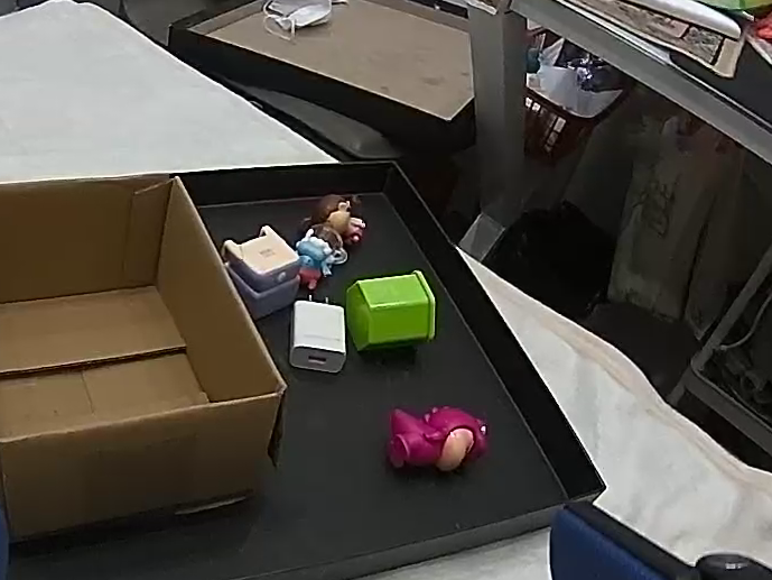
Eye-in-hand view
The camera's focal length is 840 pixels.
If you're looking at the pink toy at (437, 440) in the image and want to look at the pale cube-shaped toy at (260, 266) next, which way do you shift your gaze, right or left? Left.
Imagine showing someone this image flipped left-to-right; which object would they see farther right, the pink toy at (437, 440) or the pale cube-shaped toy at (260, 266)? The pale cube-shaped toy.
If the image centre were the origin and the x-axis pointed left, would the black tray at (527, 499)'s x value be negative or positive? Negative.
